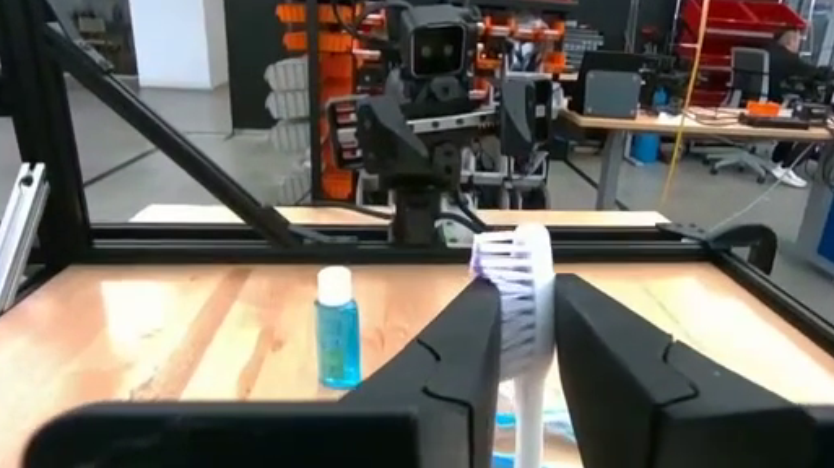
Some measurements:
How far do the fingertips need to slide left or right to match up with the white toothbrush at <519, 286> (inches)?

Looks like 0.1in left.

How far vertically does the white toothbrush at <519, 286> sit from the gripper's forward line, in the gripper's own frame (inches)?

The white toothbrush at <519, 286> is 0.3in up.

